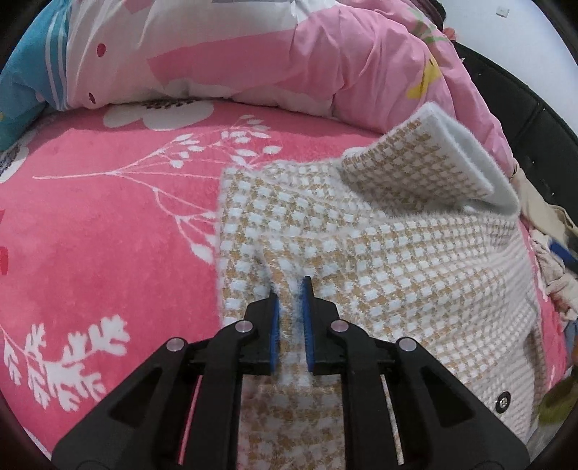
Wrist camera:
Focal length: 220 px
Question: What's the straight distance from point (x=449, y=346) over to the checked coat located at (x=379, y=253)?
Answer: 9.1 cm.

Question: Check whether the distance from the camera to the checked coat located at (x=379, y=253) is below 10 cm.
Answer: No.

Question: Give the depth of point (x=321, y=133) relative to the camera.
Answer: 27.8 cm.

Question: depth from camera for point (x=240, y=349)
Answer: 7.1 cm.

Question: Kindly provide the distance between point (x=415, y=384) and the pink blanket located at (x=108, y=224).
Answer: 21.5 cm.

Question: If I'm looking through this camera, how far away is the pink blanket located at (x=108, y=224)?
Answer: 13.8 cm.

